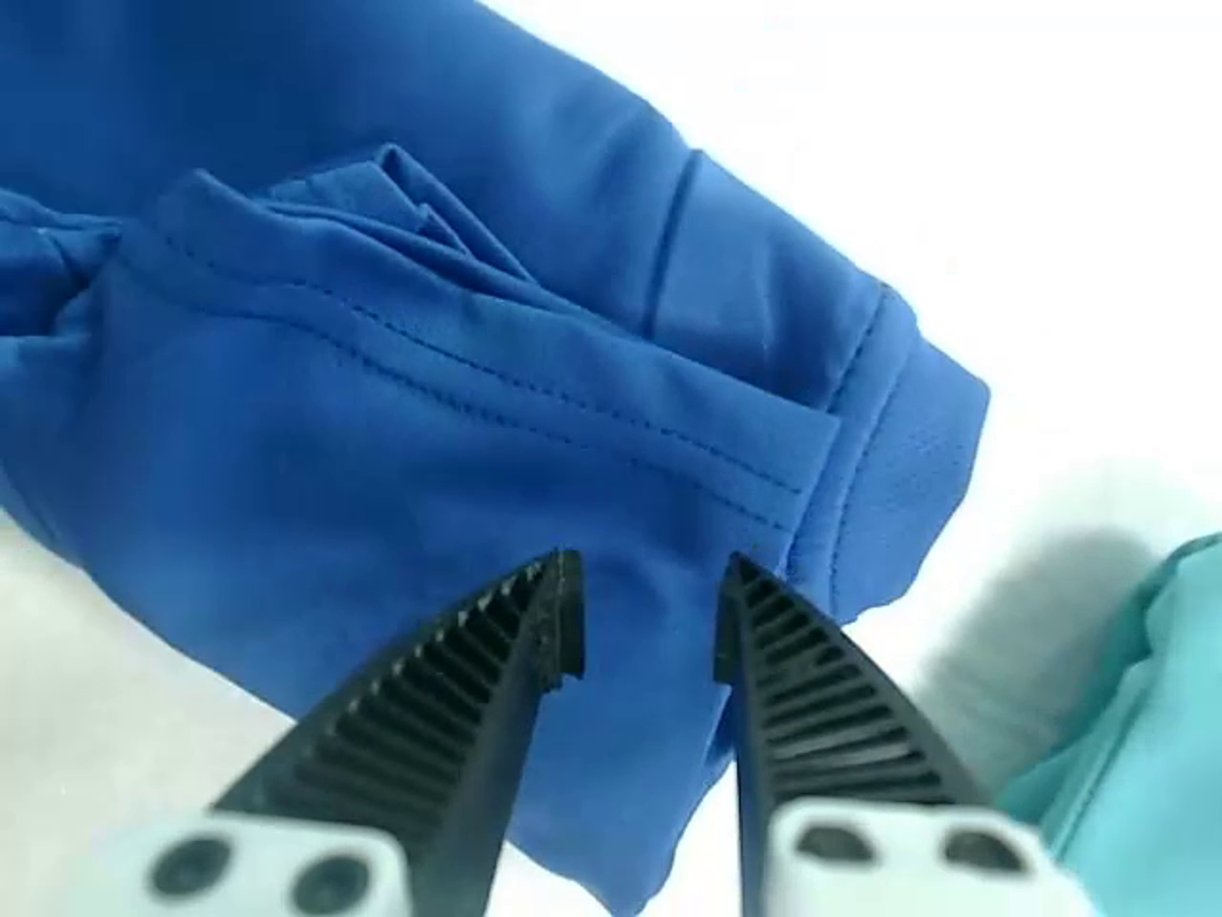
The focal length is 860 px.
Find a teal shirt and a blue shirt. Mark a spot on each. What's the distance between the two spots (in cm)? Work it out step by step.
Teal shirt: at (1144, 747), depth ≈ 14.2 cm
Blue shirt: at (384, 423), depth ≈ 13.2 cm
Difference in the image plane ≈ 13.3 cm
Depth difference = 14.2 - 13.2 = 1.0 cm
Distance = √(difference in the image plane² + depth difference²) = √(13.3² + 1.0²) = 13.3 cm
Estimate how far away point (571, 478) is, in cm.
13.4
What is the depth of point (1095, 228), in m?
0.169
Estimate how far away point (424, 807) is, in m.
0.082
